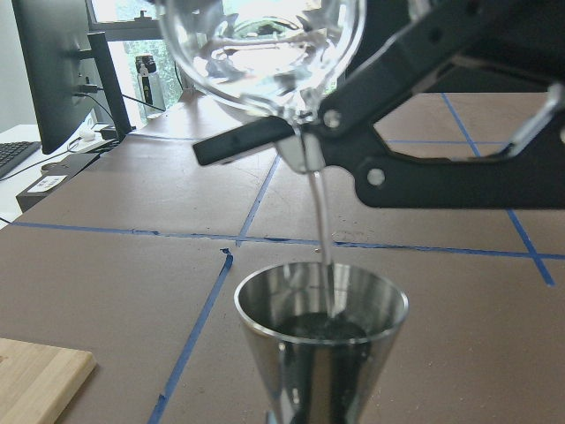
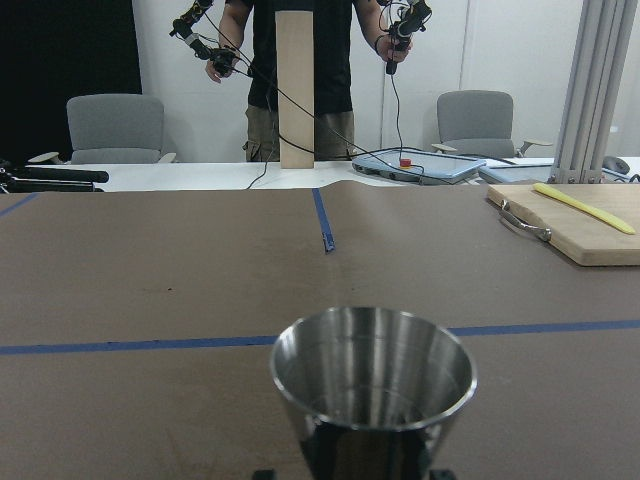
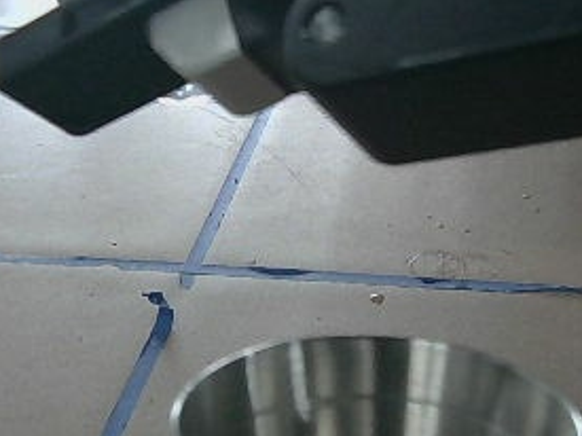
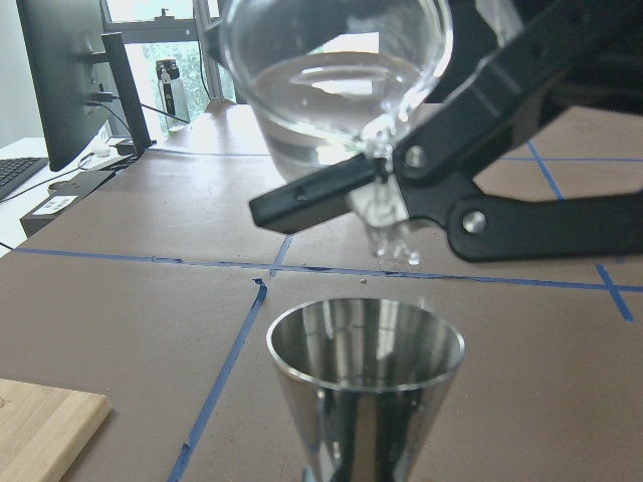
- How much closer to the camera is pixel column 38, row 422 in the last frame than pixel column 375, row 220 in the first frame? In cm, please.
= 24.0
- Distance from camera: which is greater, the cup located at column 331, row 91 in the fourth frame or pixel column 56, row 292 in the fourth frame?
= pixel column 56, row 292 in the fourth frame
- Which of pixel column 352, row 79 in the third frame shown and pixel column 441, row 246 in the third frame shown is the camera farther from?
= pixel column 441, row 246 in the third frame shown
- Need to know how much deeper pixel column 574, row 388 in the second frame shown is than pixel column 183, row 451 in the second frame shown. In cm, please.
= 4.4
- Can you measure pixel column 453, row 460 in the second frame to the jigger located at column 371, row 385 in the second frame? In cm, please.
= 12.1
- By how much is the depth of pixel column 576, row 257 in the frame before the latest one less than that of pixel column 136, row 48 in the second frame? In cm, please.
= 160.7
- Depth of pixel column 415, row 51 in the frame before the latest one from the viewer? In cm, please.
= 11.9
